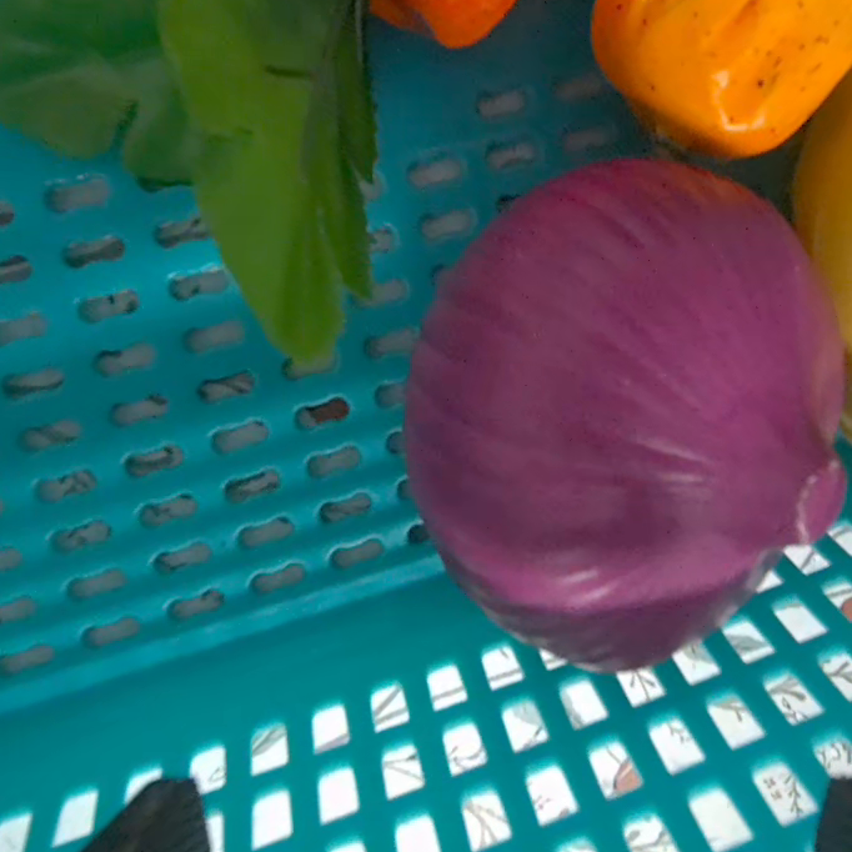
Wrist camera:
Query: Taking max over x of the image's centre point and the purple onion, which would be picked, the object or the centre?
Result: the object
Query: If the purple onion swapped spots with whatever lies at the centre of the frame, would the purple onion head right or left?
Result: left
